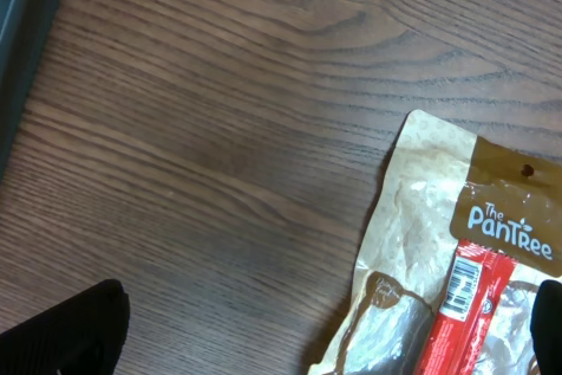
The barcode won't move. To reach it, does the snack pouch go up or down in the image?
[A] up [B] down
B

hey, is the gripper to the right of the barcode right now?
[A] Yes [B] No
B

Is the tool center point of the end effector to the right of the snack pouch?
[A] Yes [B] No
B

